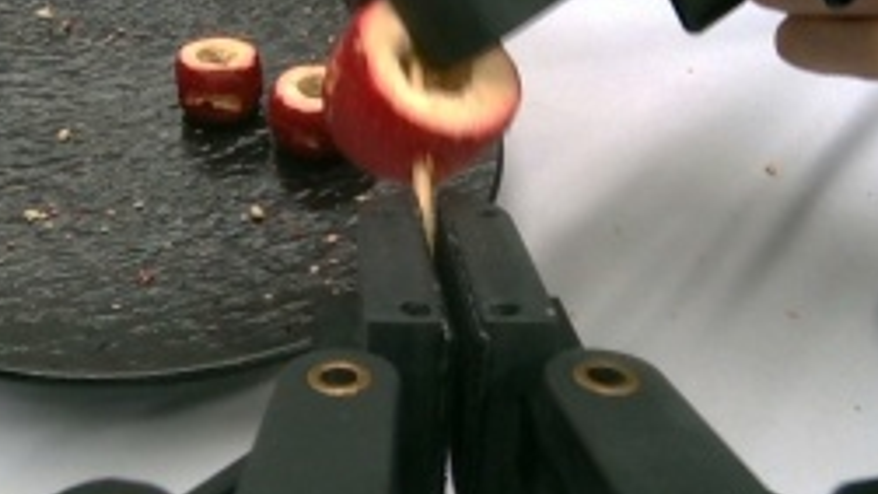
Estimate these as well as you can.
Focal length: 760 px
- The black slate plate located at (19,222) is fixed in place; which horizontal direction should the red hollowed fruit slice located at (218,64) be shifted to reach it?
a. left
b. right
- a
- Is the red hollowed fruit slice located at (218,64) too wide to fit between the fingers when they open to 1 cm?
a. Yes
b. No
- a
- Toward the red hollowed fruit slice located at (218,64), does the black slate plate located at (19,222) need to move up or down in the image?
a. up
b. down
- a
